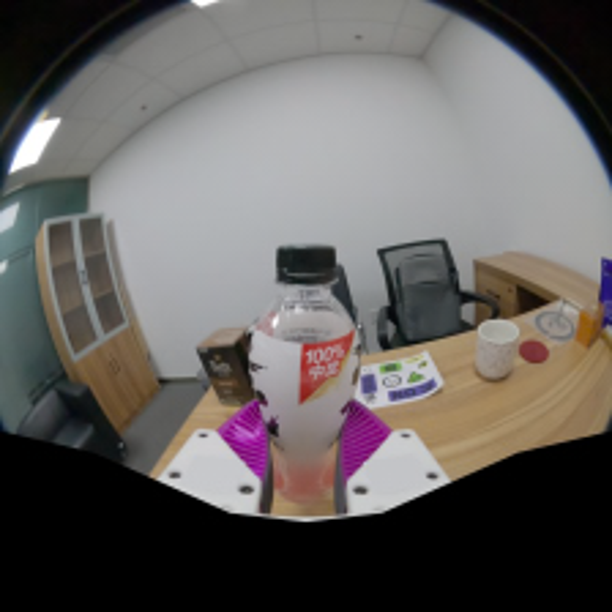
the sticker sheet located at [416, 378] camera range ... 16.2 in
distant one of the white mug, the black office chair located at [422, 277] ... The black office chair
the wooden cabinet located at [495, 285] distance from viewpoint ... 36.1 in
